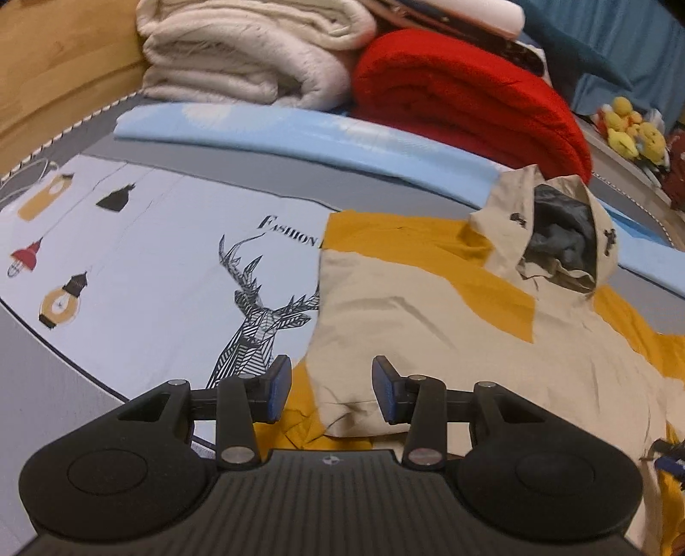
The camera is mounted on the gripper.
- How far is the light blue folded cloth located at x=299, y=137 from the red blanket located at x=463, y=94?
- ~32.7 cm.
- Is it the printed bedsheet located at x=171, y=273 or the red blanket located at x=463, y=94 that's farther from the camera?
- The red blanket.
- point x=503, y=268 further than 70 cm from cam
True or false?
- False.
